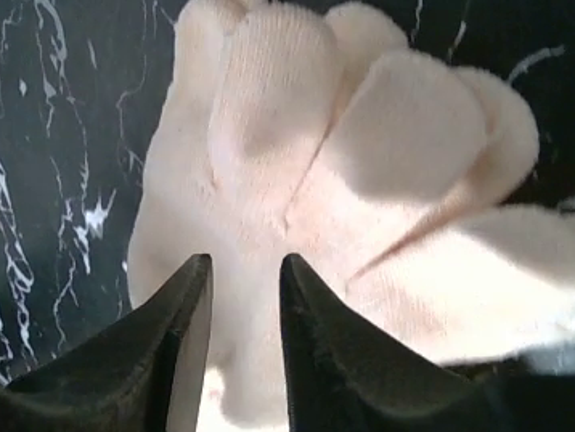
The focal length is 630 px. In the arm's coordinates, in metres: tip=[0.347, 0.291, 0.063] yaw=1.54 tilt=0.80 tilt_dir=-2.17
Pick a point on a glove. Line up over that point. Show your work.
Glove: at (317, 140)
Spot straight below the gripper: (323, 216)
Gap right in the picture ≈ -0.004 m
Gap up in the picture ≈ 0.021 m
Picture right, in the arm's axes = (cos(yaw), sin(yaw)) = (cos(1.54), sin(1.54)) = (0.031, 1.000)
Picture up, in the arm's axes = (-sin(yaw), cos(yaw)) = (-1.000, 0.031)
Move = gap right · picture right + gap up · picture up = -0.004 · (0.031, 1.000) + 0.021 · (-1.000, 0.031) = (-0.021, -0.003) m
Goal = tip + move = (0.347, 0.291) + (-0.021, -0.003) = (0.326, 0.288) m
Length of the move = √((-0.021)² + (-0.003)²) = 0.021 m
Already lined up (within 0.02 m)? 0.021 ≥ 0.02, so no
